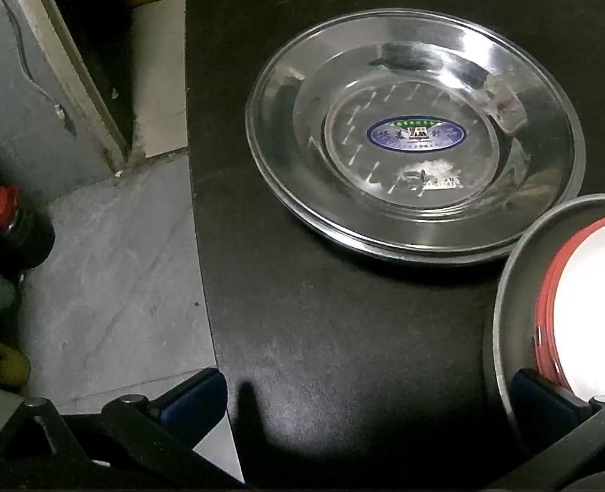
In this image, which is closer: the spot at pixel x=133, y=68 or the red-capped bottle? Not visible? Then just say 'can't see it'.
the red-capped bottle
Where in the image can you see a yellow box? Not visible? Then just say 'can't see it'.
can't see it
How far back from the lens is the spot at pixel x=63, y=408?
89.1cm
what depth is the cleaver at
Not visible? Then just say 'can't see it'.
can't see it
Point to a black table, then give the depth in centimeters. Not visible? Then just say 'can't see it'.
x=339, y=322, 18.2cm
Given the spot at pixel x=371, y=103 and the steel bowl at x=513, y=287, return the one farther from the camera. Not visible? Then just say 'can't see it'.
the spot at pixel x=371, y=103
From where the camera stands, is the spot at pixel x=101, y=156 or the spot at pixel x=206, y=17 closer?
the spot at pixel x=206, y=17
